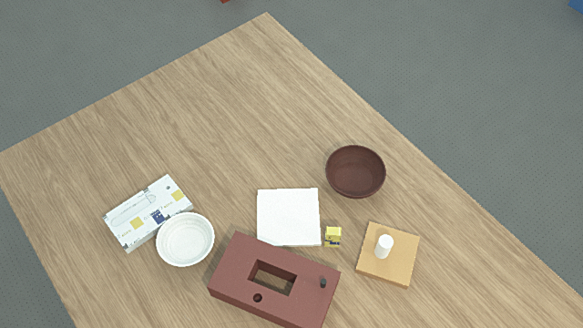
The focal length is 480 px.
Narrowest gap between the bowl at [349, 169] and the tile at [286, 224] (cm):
2.4 cm
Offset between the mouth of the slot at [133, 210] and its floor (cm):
0.5 cm
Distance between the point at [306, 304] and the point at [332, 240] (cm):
11.6 cm
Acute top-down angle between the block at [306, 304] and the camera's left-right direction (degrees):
23°
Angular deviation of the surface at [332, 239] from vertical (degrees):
1°
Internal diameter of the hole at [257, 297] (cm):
1.4 cm
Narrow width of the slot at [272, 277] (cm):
3.5 cm
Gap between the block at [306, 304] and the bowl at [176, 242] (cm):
2.7 cm
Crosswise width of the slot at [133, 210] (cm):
1.8 cm
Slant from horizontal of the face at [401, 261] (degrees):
0°
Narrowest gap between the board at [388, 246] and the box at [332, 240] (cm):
3.6 cm
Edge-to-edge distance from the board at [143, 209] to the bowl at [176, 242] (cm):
0.8 cm
